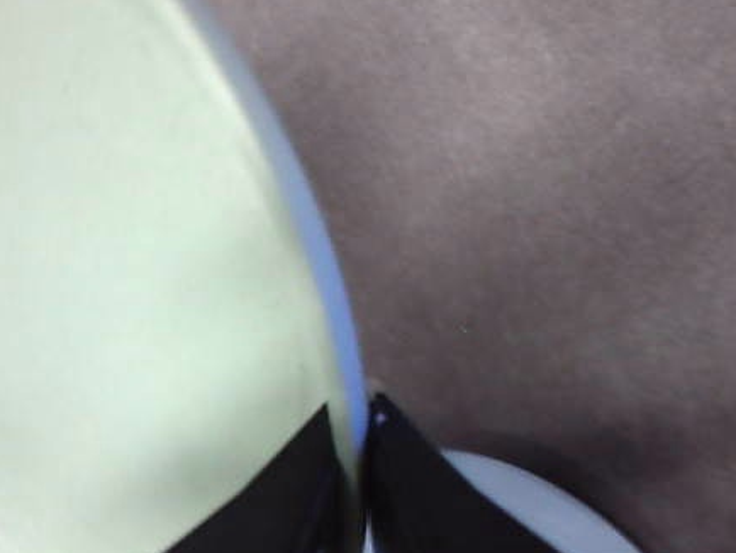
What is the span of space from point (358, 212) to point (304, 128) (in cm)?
5.2

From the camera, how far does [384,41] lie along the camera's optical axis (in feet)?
1.083

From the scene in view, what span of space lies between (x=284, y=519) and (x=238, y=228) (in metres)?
0.055

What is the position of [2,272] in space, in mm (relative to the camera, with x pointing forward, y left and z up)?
(170, 81, 1)

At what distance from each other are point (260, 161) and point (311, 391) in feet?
0.148

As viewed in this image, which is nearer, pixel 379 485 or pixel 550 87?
pixel 379 485

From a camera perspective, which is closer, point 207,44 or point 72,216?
point 207,44

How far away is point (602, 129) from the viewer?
27.1cm

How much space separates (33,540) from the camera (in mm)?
194

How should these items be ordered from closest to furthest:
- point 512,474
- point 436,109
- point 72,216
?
point 72,216 → point 512,474 → point 436,109

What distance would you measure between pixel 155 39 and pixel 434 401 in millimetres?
235

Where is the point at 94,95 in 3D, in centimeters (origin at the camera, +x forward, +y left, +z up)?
(13.3, 4.8, 3.1)

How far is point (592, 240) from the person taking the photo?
277 mm

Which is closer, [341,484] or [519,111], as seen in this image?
[341,484]

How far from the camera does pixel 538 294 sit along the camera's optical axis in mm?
293

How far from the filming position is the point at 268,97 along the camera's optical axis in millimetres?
379

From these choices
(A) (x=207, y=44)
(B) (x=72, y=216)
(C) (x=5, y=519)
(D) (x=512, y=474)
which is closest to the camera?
(A) (x=207, y=44)

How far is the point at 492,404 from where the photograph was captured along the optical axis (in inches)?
12.18

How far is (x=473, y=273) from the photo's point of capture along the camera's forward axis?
1.017 feet

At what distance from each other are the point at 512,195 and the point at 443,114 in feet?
0.152

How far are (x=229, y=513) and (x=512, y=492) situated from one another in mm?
198

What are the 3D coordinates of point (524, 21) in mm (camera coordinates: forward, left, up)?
(287, -58, 95)

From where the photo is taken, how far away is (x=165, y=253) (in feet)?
0.464
